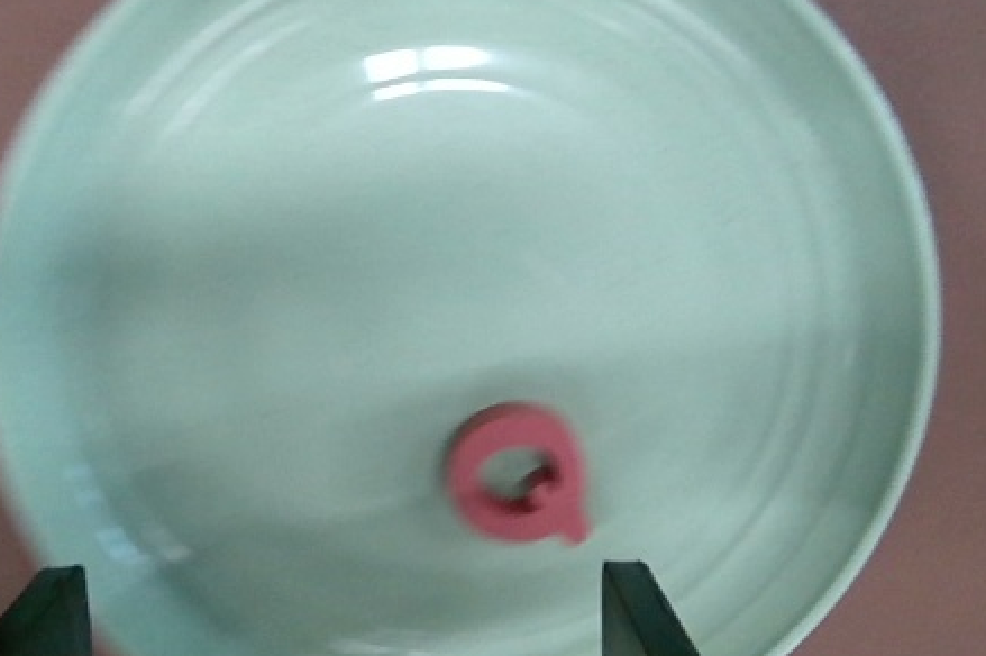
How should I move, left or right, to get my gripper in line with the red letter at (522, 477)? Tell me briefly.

For alignment with the red letter at (522, 477), the direction of travel is right.

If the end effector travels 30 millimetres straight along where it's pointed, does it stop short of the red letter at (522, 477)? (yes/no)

Yes.

